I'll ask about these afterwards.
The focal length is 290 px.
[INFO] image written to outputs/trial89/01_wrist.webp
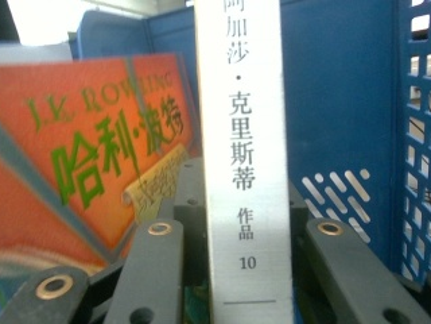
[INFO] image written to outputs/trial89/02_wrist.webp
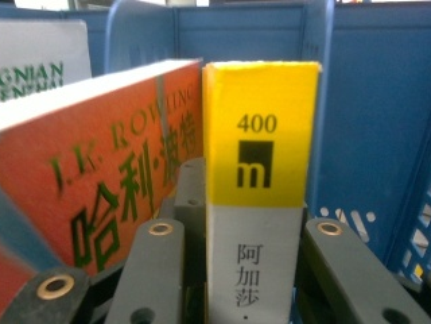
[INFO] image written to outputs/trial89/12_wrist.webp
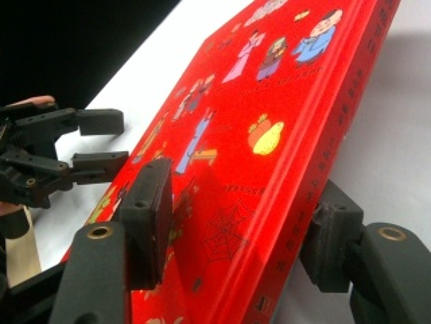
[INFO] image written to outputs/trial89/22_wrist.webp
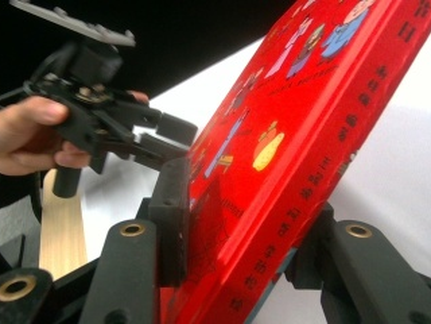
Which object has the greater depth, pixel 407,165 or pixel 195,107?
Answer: Pixel 195,107.
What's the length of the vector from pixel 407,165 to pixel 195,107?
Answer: 24.2 centimeters.
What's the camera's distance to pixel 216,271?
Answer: 6.3 centimeters.
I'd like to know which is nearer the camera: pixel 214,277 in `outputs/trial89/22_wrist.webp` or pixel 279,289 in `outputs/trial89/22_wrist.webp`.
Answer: Pixel 214,277 in `outputs/trial89/22_wrist.webp`.
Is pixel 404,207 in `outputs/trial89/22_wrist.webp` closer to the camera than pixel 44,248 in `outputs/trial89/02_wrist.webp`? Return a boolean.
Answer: False
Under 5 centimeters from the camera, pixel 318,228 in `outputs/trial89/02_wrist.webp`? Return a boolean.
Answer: False
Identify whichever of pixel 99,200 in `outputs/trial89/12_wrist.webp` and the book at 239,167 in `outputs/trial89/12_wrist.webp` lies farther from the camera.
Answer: Pixel 99,200 in `outputs/trial89/12_wrist.webp`.
